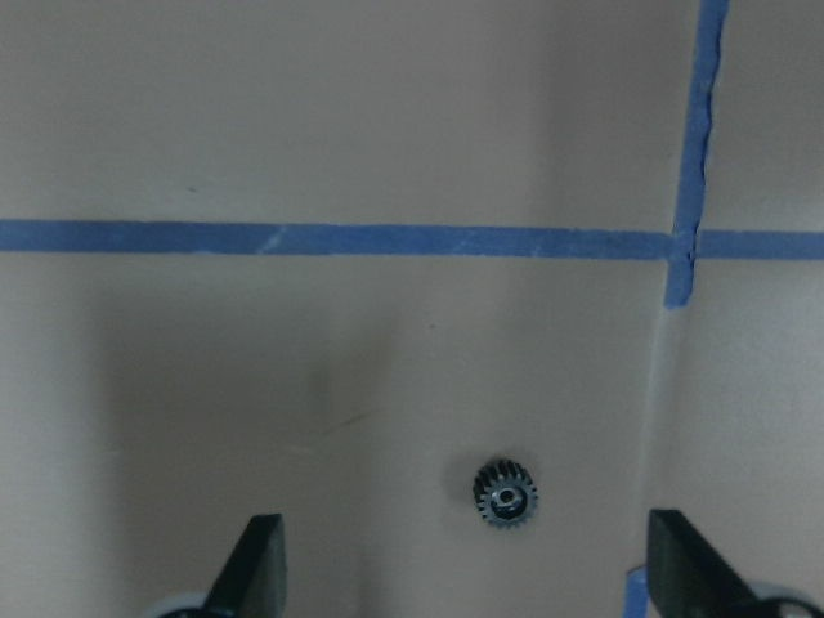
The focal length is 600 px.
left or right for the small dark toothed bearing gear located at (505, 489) right
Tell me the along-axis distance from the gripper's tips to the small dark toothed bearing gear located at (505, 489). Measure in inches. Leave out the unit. 1.9
